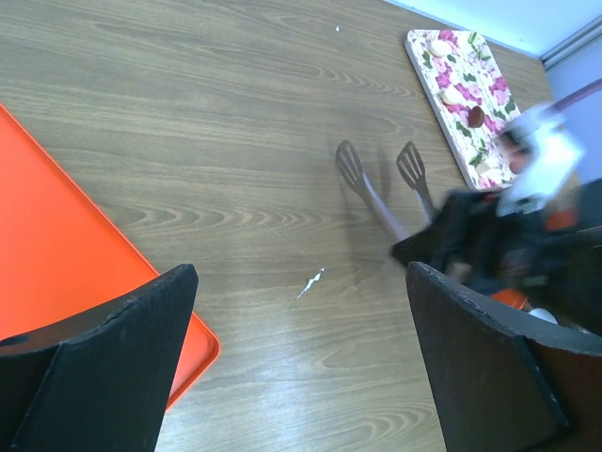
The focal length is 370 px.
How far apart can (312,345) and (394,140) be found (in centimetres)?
31.1

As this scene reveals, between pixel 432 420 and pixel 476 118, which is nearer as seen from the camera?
pixel 432 420

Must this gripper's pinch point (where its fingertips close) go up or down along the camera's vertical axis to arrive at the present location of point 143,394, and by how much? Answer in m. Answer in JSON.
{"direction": "down", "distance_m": 0.029}

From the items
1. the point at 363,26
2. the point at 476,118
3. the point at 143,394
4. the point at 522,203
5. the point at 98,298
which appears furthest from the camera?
the point at 476,118

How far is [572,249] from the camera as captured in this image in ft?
0.860

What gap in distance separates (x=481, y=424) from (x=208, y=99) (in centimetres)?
41.2

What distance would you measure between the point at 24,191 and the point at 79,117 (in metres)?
0.088

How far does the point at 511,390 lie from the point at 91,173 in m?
0.370

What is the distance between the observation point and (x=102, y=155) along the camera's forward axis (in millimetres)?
351

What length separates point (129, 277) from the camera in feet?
1.076

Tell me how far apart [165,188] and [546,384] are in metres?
0.360

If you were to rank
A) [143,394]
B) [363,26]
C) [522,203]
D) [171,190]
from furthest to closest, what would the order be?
[363,26] > [171,190] > [522,203] > [143,394]

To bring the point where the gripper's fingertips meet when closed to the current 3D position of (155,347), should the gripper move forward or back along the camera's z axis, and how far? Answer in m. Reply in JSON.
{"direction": "back", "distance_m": 0.039}

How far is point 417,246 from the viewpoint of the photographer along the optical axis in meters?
0.345

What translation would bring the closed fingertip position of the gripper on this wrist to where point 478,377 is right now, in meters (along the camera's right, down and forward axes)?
(0.045, 0.019, -0.060)

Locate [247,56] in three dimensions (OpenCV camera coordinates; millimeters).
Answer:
(-71, -217, 460)

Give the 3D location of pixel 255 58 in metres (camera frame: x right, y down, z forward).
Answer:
(-0.062, -0.215, 0.464)

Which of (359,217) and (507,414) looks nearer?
(507,414)

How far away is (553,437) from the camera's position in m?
0.067

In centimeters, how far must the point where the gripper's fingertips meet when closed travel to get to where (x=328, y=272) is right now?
27.7

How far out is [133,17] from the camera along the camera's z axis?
407 mm

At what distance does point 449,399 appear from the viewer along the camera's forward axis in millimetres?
108

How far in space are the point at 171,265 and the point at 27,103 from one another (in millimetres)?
198

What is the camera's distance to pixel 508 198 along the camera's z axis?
0.938 feet

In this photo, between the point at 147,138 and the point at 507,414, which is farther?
the point at 147,138

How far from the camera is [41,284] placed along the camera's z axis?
0.986ft

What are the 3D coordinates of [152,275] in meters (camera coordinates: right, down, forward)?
(-0.138, 0.043, 0.335)
